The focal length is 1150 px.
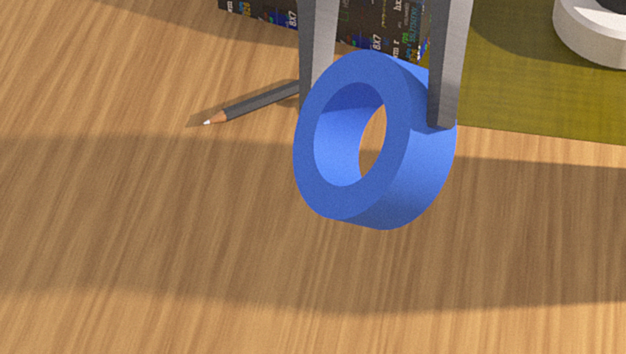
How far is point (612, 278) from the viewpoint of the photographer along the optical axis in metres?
0.71

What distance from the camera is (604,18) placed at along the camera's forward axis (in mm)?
828

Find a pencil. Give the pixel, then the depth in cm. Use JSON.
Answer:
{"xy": [255, 102], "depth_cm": 81.2}

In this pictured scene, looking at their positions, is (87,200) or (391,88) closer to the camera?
(391,88)

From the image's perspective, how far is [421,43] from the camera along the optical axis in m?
0.84

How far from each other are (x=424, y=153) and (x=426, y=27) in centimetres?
52.2

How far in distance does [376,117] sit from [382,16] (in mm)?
76

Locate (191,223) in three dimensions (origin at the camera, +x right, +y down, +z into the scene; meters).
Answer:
(-0.079, 0.030, 0.748)

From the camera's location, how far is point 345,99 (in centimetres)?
35.8

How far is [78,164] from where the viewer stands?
785 millimetres

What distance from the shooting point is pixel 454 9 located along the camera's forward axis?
331 millimetres

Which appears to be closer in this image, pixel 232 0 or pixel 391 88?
pixel 391 88

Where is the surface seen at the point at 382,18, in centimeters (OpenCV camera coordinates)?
(5.0, -11.4, 83.1)

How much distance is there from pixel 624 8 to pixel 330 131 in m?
0.52

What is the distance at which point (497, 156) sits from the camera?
0.79 metres

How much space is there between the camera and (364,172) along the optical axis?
77.7cm

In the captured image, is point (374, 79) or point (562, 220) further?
point (562, 220)

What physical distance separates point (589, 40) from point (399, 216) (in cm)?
53.5
